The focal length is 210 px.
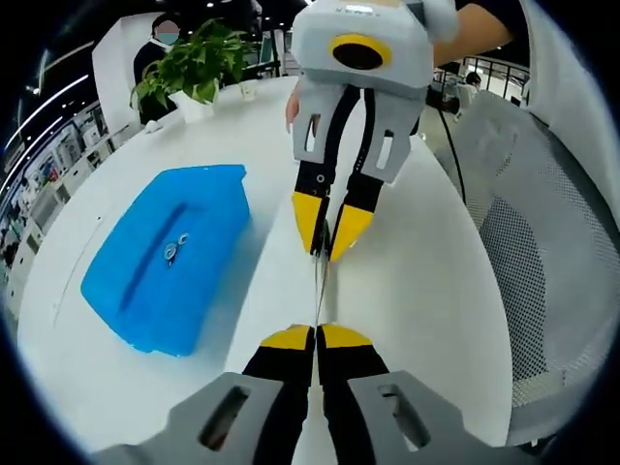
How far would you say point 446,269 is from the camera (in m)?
0.152

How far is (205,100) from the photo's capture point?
0.424m

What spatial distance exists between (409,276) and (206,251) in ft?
0.516

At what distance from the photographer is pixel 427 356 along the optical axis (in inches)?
4.21

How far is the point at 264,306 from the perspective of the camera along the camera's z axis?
0.455 ft

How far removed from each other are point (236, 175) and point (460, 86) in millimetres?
2771

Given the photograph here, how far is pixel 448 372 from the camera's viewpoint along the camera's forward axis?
3.75 inches

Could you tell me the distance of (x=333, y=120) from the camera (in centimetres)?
11.8

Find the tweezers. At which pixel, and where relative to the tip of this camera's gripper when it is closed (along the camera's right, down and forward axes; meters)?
(319,281), offset (0.000, -0.022, 0.036)

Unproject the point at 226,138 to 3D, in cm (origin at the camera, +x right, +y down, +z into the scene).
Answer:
(-18.0, -19.6, 36.0)

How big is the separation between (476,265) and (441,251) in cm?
4.3

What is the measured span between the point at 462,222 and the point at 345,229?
6.22 inches

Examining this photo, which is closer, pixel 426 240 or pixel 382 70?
pixel 382 70

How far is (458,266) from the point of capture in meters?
0.152

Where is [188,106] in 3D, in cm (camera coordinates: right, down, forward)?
(-39.6, -40.3, 46.2)

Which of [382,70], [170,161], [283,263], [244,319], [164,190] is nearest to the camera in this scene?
[382,70]

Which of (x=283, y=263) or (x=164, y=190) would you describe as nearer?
(x=283, y=263)

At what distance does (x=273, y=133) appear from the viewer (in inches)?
13.93
